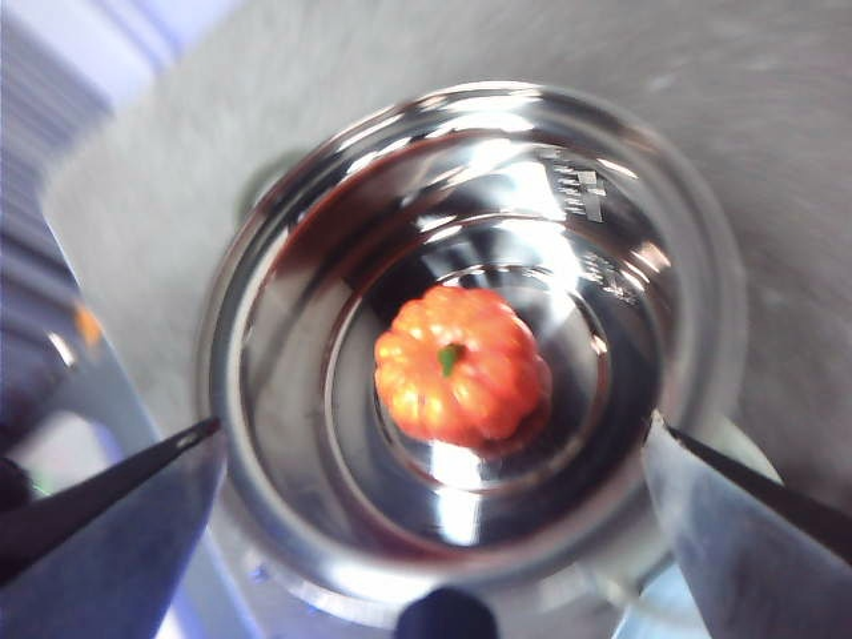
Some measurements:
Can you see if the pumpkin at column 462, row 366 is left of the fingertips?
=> No.
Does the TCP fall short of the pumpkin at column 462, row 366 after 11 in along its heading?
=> No.
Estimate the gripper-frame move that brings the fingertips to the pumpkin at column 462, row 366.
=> 0.5 in to the right, then 1.8 in down, then 5.0 in forward.
